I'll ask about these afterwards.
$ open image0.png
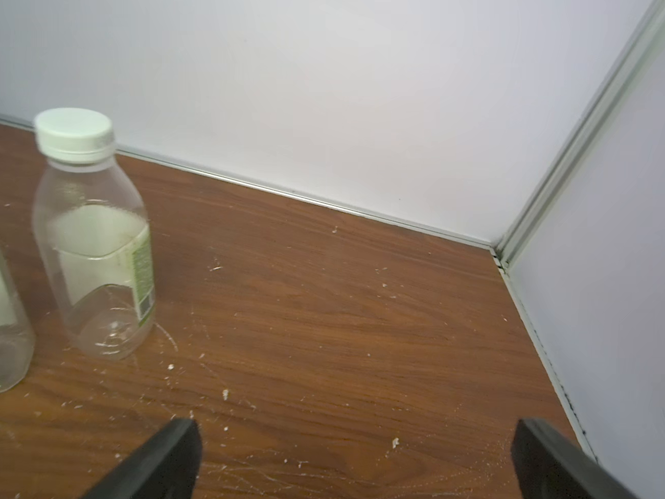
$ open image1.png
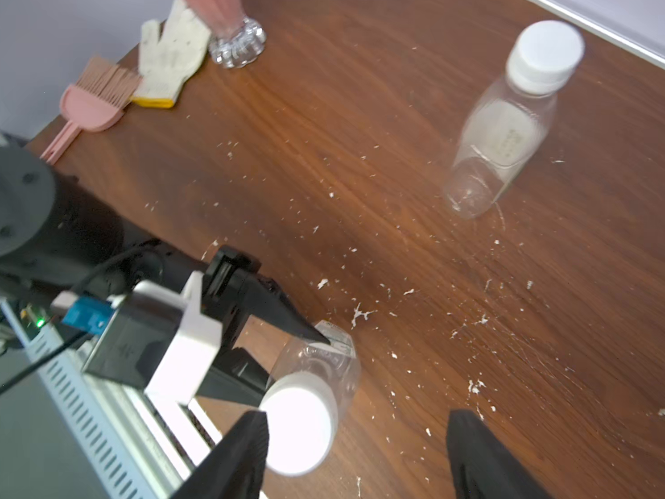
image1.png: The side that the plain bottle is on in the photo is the right.
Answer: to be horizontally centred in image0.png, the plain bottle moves right.
